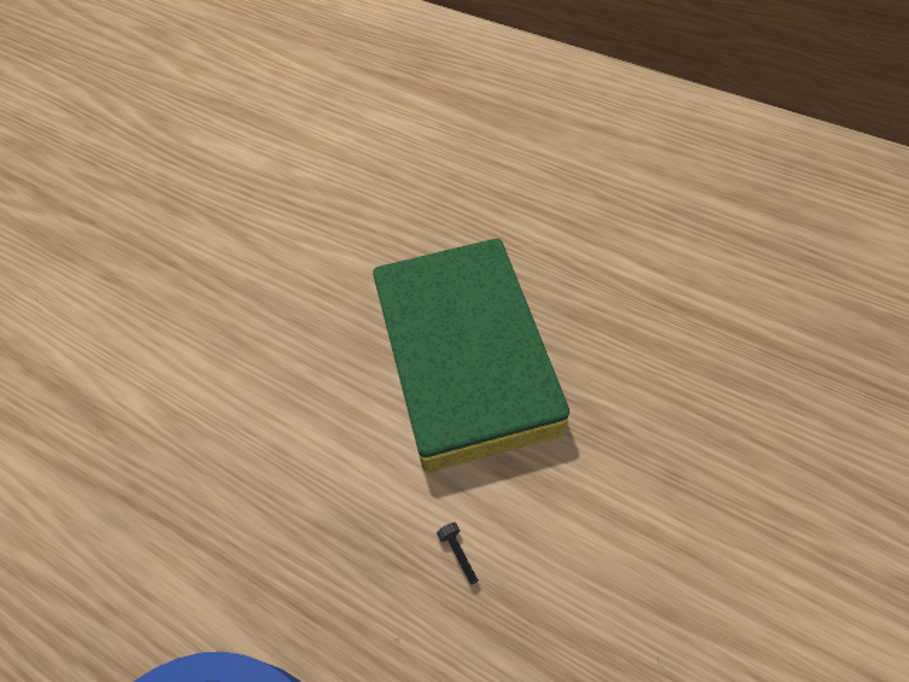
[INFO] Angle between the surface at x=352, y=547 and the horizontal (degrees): 0
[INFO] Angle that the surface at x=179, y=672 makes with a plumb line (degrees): 90
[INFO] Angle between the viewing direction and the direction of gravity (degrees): 32
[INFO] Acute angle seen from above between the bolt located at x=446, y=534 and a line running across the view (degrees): 62
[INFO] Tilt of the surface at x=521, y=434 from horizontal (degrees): 88
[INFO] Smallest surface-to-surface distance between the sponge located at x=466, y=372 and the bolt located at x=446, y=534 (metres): 0.03
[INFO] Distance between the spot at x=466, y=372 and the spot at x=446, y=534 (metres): 0.07
